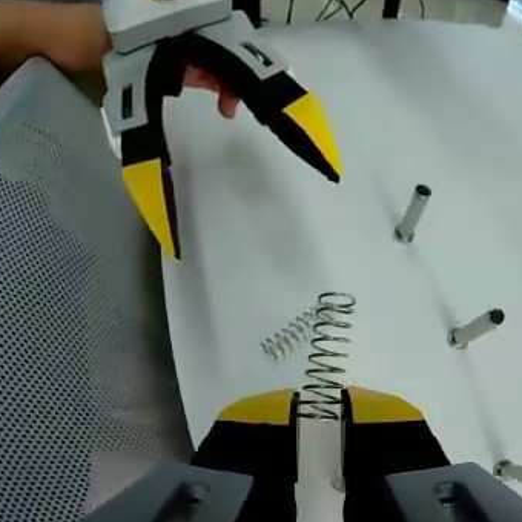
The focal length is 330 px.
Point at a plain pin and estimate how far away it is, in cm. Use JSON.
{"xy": [421, 197], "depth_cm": 20.2}
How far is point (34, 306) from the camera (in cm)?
14.7
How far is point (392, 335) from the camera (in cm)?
21.5
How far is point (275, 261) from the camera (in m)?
0.24
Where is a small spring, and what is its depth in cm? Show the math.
Pixel: (284, 343)
Edges: (266, 354), (315, 320)
Apparent span = √((315 − 266)² + (354 − 320)²) = 60 px
Real span ≈ 4.1 cm
Depth = focal length × real span ÷ apparent span = 330 × 4.1 ÷ 60 = 22.5 cm
